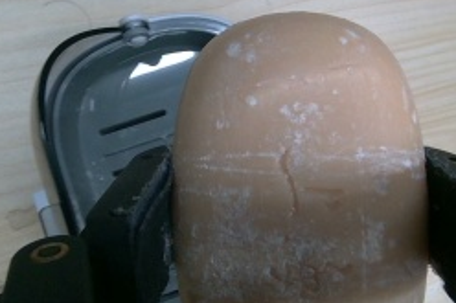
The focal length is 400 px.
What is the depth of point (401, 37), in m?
0.232
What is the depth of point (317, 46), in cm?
8.6
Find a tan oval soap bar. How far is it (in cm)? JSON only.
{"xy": [300, 175], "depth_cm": 7.9}
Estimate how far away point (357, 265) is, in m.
0.080
